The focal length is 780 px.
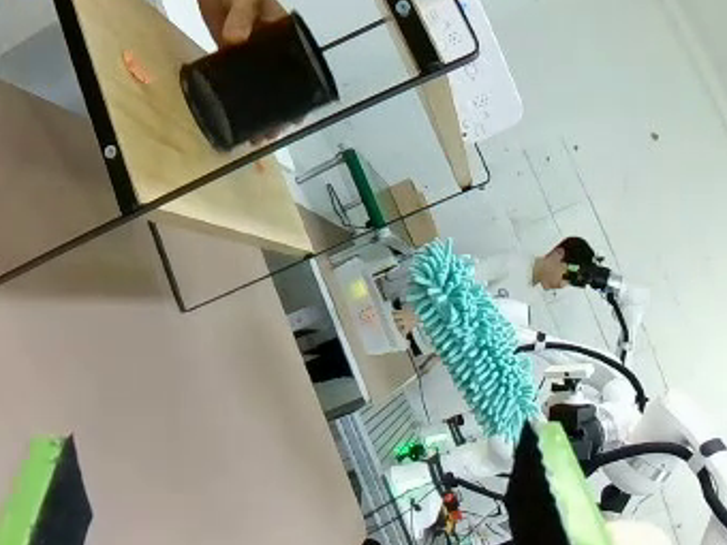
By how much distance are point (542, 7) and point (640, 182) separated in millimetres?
1044

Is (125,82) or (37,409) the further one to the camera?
(37,409)

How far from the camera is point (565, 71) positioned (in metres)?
3.85

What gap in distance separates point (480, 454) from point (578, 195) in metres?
2.09

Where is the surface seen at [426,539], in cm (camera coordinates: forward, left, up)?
(220.9, -19.9, -79.1)

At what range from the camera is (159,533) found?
0.59 meters

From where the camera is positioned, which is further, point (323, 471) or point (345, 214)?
point (345, 214)

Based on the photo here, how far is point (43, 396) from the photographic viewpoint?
51.3 cm

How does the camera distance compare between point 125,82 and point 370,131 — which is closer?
point 125,82

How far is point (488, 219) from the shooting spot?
391.3cm

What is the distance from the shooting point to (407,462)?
222.2 centimetres

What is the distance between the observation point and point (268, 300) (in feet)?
3.75

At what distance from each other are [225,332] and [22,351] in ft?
1.37

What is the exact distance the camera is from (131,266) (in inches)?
29.10

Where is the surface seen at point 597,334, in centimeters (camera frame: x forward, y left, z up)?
(379.4, -118.6, -31.7)

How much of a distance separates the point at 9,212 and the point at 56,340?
0.357 ft

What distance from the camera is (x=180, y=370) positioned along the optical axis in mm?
756

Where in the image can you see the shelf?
(167, 118)
